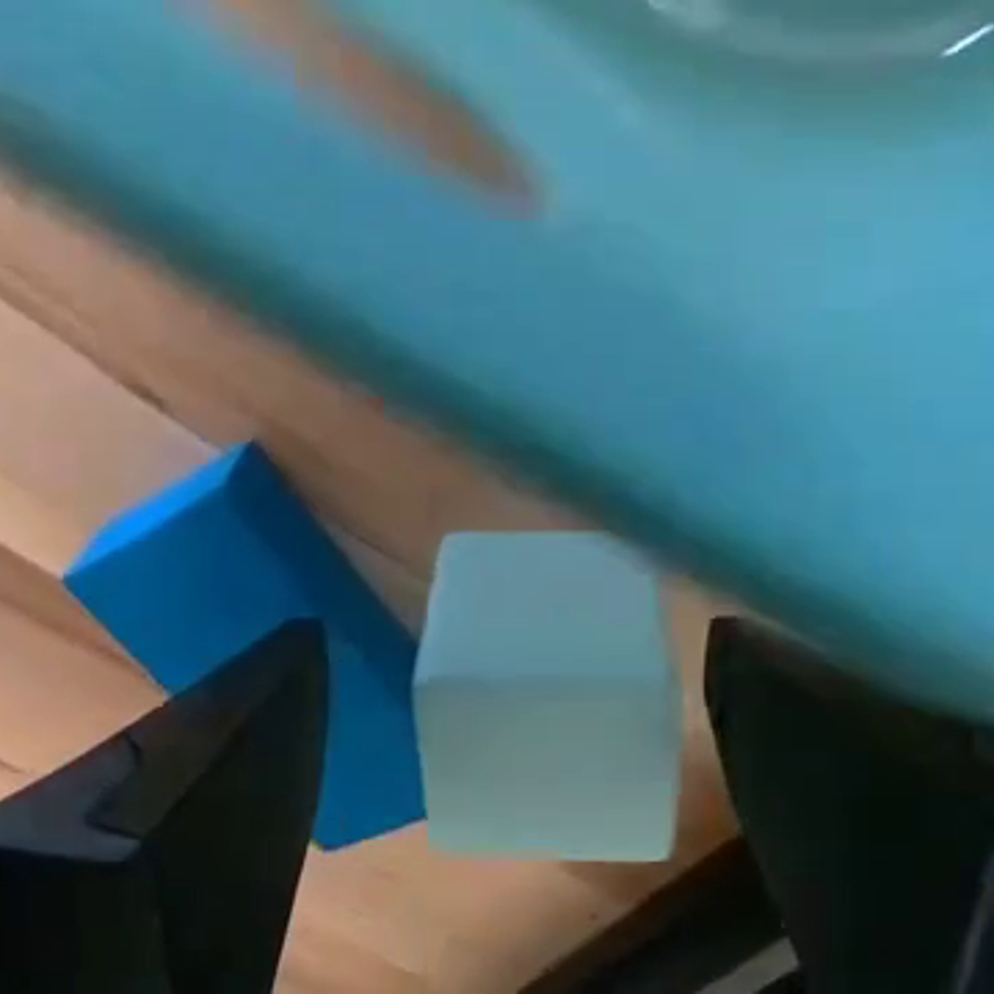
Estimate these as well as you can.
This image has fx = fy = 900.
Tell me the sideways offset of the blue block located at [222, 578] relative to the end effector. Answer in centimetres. Left by 4.0 centimetres
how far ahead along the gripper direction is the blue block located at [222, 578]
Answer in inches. 0.4 inches
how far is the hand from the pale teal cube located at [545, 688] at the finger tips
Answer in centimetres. 0.9 centimetres
